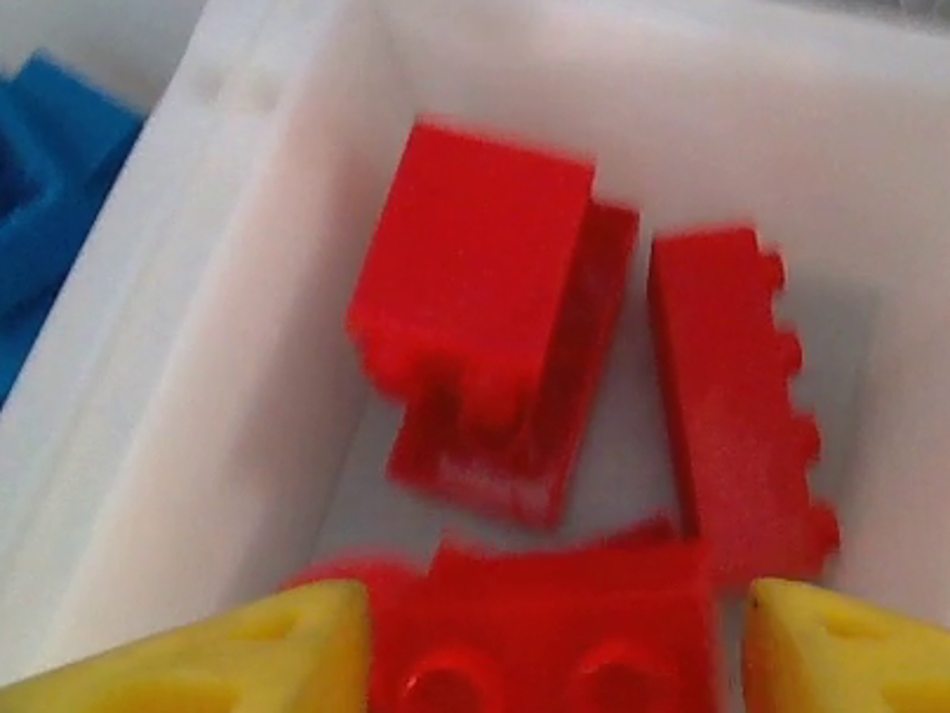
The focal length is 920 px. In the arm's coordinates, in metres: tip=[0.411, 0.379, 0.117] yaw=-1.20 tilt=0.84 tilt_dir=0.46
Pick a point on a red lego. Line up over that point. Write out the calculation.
Red lego: pixel (549, 711)
Going straight down, the gripper lands at: (562, 625)
Gap right in the image ≈ -0.002 m
Gap up in the image ≈ -0.008 m
Image right, in the arm's axes = (cos(yaw), sin(yaw)) = (cos(-1.20), sin(-1.20)) = (0.362, -0.932)
Image up, in the arm's axes = (-sin(yaw), cos(yaw)) = (0.932, 0.362)
Move = gap right × image right + gap up × image up = -0.002 × (0.362, -0.932) + (-0.008) × (0.932, 0.362) = (-0.008, -0.001) m
Target = tip + move = (0.411, 0.379) + (-0.008, -0.001) = (0.403, 0.378) m
Distance to move = √((-0.008)² + (-0.001)²) = 0.008 m
Lined up already (within 0.02 m)? 0.008 < 0.02, so yes
